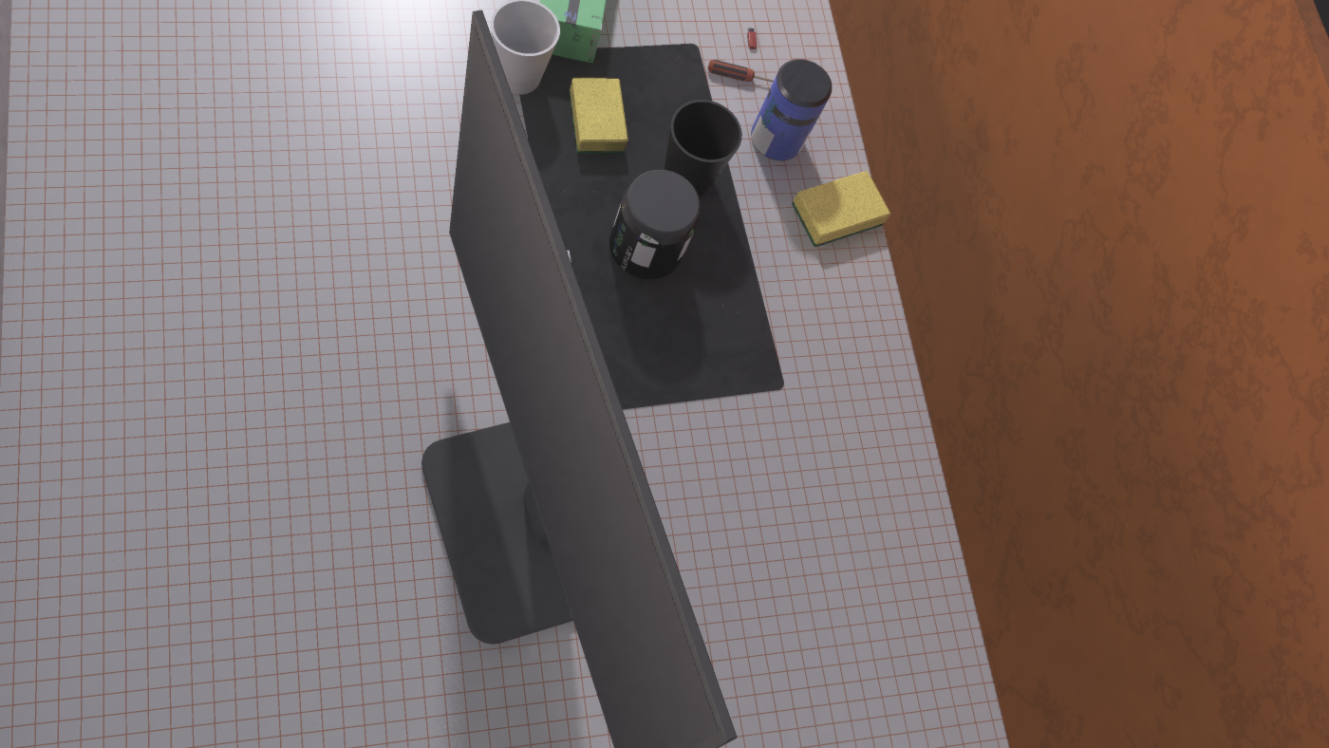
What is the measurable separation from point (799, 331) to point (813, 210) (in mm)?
149

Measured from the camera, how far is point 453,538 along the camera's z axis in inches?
52.25

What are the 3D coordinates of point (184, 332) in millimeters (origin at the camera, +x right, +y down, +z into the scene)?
(-498, -43, 1365)

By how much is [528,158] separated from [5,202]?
2.333 feet

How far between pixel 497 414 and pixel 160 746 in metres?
0.46

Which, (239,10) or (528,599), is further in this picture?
(239,10)

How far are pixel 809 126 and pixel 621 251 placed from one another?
274mm

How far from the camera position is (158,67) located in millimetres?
1477

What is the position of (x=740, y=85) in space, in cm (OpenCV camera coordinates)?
(9.5, -35.7, 162.9)

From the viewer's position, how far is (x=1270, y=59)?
1212 millimetres

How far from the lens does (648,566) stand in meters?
0.92

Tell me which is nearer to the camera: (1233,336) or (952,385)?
(1233,336)

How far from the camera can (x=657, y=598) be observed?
36.17 inches

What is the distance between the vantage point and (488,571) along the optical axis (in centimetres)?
132.1

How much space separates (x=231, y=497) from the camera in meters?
1.31

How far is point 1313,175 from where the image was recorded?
1170 millimetres

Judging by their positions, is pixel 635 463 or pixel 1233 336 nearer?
pixel 635 463
